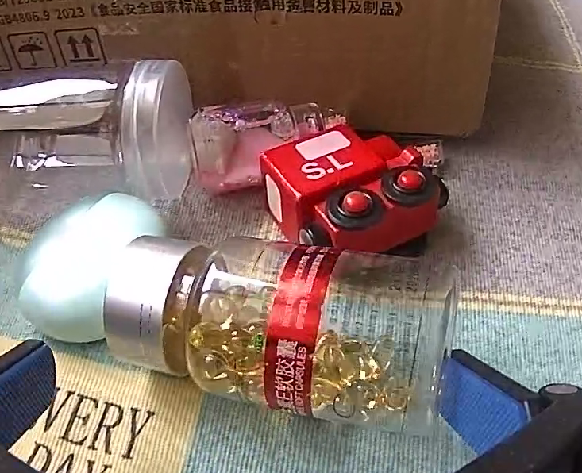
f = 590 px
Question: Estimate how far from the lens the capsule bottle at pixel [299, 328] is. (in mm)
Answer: 144

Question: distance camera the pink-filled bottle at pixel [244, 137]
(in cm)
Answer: 21.8

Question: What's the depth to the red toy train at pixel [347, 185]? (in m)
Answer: 0.196

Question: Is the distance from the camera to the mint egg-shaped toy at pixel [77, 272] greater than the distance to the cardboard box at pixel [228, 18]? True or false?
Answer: false

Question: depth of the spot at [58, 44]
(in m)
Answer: 0.224

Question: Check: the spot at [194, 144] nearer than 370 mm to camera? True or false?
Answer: true

